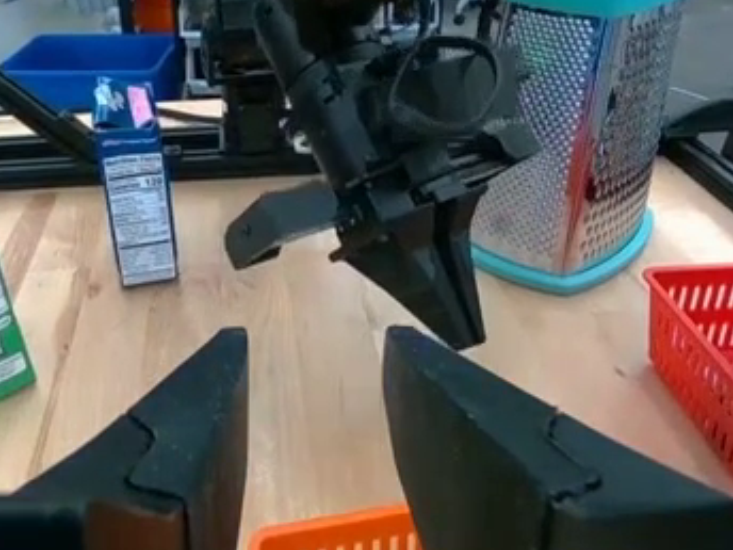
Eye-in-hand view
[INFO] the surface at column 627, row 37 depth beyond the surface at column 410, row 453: 31 cm
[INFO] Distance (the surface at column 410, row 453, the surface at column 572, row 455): 3 cm
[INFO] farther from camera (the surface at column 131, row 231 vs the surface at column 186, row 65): the surface at column 186, row 65
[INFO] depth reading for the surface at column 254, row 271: 48 cm
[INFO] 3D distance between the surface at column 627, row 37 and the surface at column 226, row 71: 29 cm
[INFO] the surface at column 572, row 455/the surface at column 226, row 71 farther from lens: the surface at column 226, row 71
